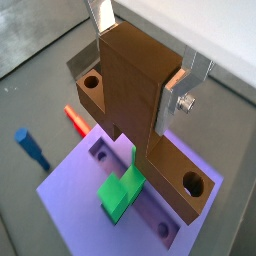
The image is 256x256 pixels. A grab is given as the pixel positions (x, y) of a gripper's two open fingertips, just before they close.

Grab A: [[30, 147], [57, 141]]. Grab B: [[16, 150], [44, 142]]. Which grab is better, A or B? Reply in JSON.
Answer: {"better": "B", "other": "finger_hits_object"}

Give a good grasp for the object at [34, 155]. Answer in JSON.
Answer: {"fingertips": [[19, 157], [40, 135]]}

